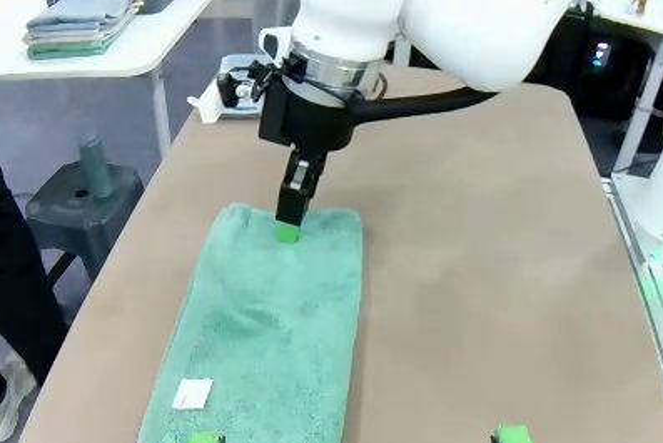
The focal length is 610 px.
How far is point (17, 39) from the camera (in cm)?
108.4
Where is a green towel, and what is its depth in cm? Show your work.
Pixel: (266, 326)
Opposite edges: (176, 330), (351, 358)
Size in pixels = sqrt((351 - 176)**2 + (358 - 330)**2) = 177 px
True size ~ 16.9 cm
Distance = focal length * true size / size in pixels = 610 * 16.9 / 177 = 58.2 cm
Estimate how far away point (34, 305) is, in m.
1.068
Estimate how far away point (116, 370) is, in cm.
52.9
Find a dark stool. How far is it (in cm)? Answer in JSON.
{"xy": [77, 223], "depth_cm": 136.6}
